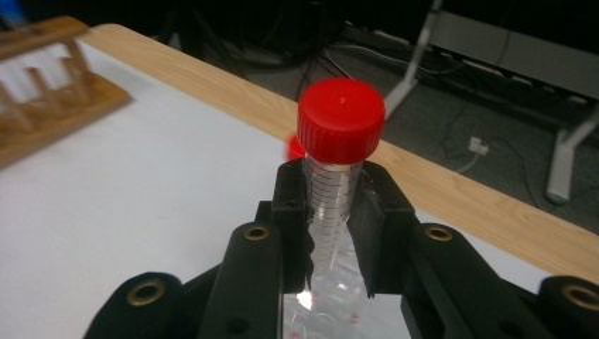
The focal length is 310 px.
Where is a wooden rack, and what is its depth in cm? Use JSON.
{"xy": [40, 119], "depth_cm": 32.0}
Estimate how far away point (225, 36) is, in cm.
151.4
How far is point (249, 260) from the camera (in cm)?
6.1
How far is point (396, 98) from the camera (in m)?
1.484
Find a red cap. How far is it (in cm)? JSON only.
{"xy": [342, 105], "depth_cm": 6.2}
